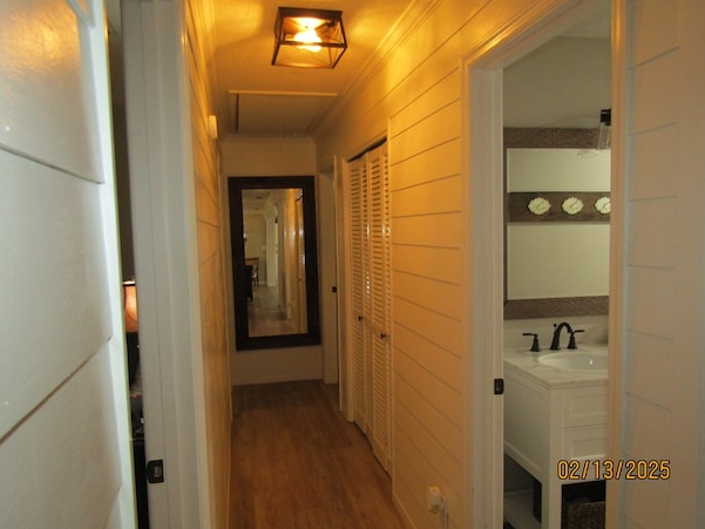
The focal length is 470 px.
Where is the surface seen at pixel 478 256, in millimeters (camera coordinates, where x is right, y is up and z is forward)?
(459, 30, 1717)

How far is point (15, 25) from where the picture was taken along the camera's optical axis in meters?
0.35

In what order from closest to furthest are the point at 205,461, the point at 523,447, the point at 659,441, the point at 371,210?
the point at 659,441 → the point at 205,461 → the point at 523,447 → the point at 371,210

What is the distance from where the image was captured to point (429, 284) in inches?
83.2

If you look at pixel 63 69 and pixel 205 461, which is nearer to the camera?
pixel 63 69

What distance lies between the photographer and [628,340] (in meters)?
1.08

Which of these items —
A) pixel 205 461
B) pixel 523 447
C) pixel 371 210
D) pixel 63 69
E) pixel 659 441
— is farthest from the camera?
pixel 371 210

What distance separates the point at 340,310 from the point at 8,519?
3.83 m

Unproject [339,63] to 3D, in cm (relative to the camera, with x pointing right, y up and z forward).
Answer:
(-8, 121, 283)

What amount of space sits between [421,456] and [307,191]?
3213 mm

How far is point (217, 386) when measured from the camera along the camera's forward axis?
7.58ft

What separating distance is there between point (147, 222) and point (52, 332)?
32.1 inches

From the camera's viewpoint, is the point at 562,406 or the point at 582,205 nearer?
the point at 562,406

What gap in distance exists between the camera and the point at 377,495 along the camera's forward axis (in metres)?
2.89

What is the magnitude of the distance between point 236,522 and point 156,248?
2.12 m

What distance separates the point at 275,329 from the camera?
5008 mm

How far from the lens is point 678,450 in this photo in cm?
96

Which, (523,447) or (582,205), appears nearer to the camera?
(523,447)

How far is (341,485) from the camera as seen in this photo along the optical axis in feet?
9.90

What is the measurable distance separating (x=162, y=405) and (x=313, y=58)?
2.01m

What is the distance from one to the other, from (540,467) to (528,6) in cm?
188

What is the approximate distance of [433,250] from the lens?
6.74 ft

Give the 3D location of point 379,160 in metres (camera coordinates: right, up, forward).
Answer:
(0.17, 0.66, 2.95)
